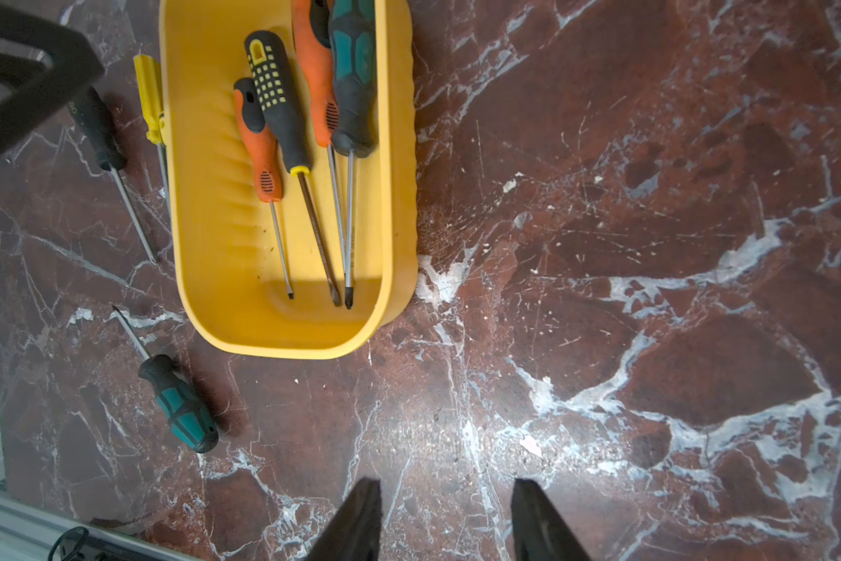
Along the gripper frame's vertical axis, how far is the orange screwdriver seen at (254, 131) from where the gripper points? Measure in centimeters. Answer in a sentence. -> The TCP, moving up or down in the gripper frame to center on the orange screwdriver seen at (254, 131), needs to go 8.1 centimeters up.
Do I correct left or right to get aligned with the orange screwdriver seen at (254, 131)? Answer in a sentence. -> Compared with the jaws, the orange screwdriver seen at (254, 131) is off to the left.
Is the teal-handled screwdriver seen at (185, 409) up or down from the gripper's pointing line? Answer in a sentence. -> For pointing at the teal-handled screwdriver seen at (185, 409), the required vertical shift in the gripper's frame is down.
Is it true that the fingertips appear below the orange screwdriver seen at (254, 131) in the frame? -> Yes.
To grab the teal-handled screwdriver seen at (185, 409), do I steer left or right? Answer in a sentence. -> Horizontally, the teal-handled screwdriver seen at (185, 409) is offset from the gripper to the left.
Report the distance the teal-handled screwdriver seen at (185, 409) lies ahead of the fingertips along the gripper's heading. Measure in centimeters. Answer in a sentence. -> Along where the gripper points, the separation between its tips and the teal-handled screwdriver seen at (185, 409) is 16.2 centimeters.
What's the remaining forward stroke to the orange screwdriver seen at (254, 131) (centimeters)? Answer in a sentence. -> For the fingertips to be even with the orange screwdriver seen at (254, 131), the arm must advance 21.3 centimeters.
